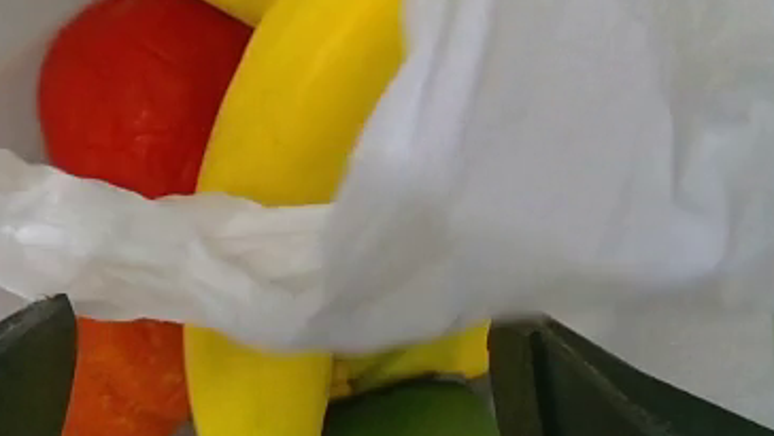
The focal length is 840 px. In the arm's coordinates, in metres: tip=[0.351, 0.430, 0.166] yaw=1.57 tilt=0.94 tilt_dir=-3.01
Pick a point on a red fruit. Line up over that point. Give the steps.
Red fruit: pixel (137, 88)
Going straight down, the gripper lands at: (283, 324)
Gap right in the picture: about -0.058 m
Gap up in the picture: about 0.061 m
Picture right, in the arm's axes = (cos(yaw), sin(yaw)) = (cos(1.57), sin(1.57)) = (0.001, 1.000)
Picture up, in the arm's axes = (-sin(yaw), cos(yaw)) = (-1.000, 0.001)
Move = gap right * picture right + gap up * picture up = -0.058 * (0.001, 1.000) + 0.061 * (-1.000, 0.001) = (-0.061, -0.058) m
Goal = tip + move = (0.351, 0.430) + (-0.061, -0.058) = (0.290, 0.372) m
Distance to move = sqrt((-0.061)^2 + (-0.058)^2) = 0.084 m
Lined up to begin with (within 0.02 m)? 0.084 >= 0.02, so no
